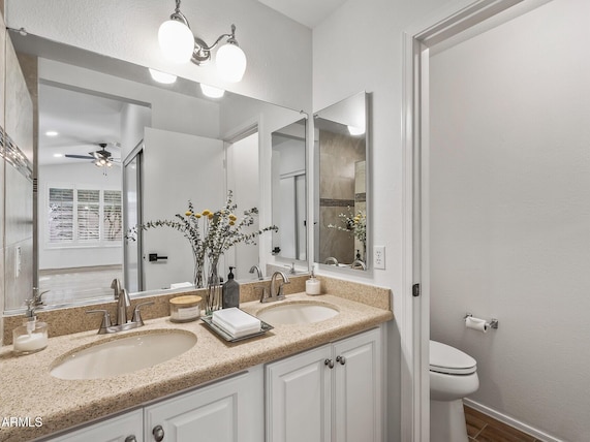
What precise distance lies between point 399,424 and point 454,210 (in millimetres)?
1445

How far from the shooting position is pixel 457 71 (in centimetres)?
218

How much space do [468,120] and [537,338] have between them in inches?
57.5

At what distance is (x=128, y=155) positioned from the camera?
53.6 inches

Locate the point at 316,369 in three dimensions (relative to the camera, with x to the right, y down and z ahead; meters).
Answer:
(0.08, 0.57, 1.17)

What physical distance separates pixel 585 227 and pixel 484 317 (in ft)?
2.62

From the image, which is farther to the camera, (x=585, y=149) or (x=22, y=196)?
(x=585, y=149)

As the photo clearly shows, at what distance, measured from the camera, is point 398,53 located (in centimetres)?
142

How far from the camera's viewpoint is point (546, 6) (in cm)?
175

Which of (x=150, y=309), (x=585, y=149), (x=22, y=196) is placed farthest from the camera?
(x=585, y=149)

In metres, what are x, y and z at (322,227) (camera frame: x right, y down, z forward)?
(0.17, 0.04, 1.82)

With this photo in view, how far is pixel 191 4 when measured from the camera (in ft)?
4.79

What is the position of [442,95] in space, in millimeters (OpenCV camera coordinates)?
(1114, -946, 2274)

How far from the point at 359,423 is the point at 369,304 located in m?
0.52

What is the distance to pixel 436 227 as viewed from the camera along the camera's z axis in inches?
90.2

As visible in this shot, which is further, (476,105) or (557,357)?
(476,105)

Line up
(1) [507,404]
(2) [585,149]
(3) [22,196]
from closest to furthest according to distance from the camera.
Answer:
(3) [22,196], (2) [585,149], (1) [507,404]

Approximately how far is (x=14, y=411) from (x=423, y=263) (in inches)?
56.0

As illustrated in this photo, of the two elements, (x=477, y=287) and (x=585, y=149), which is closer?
(x=585, y=149)

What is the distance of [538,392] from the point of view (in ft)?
5.82

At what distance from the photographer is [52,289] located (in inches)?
45.9

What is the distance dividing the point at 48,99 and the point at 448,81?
7.89 feet

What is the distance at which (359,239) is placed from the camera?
1620mm
